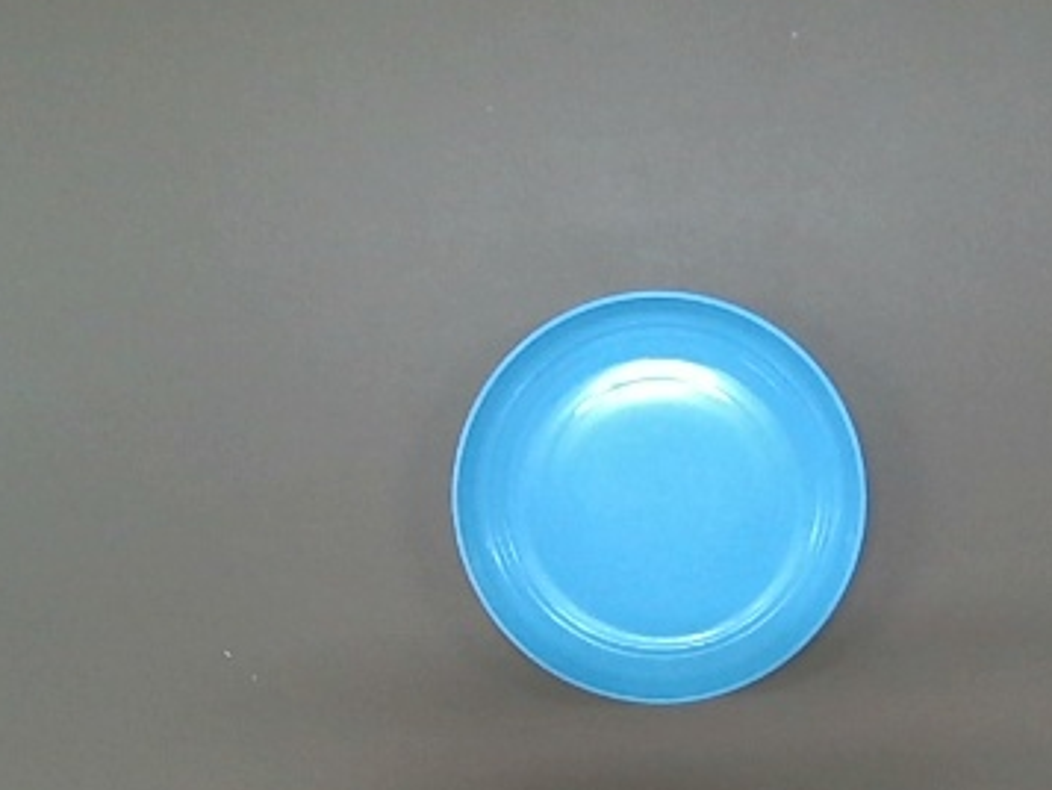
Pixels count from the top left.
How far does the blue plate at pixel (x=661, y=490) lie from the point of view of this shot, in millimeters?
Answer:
Estimated at 563 mm.
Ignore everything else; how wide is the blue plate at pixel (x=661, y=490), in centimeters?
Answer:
The blue plate at pixel (x=661, y=490): about 19.6 cm.
